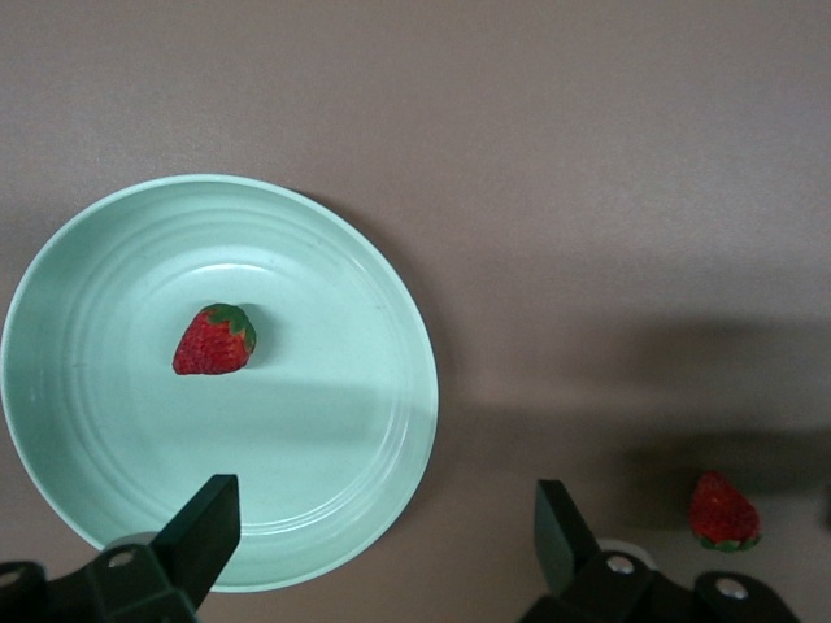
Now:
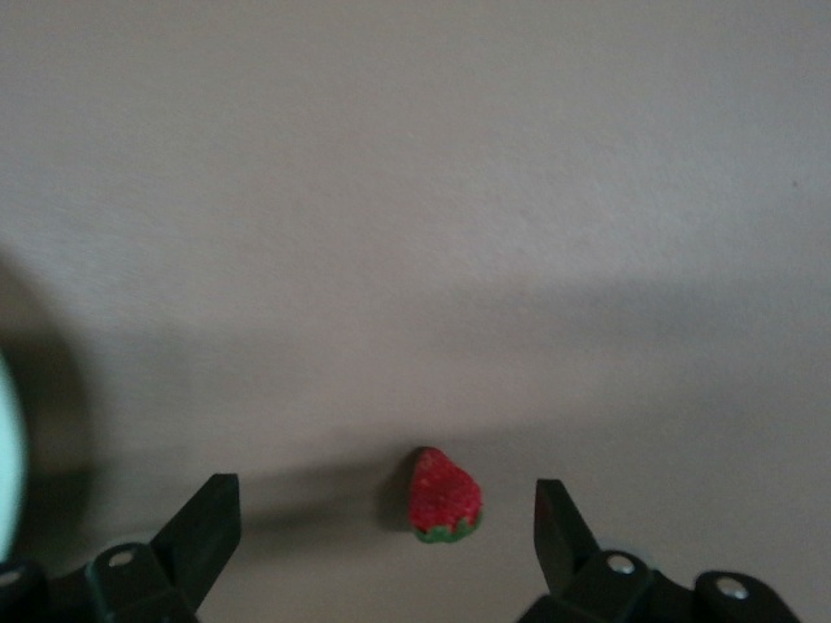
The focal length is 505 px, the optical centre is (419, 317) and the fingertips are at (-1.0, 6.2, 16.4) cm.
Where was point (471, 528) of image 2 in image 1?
[753, 545]
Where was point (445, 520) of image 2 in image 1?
[735, 536]
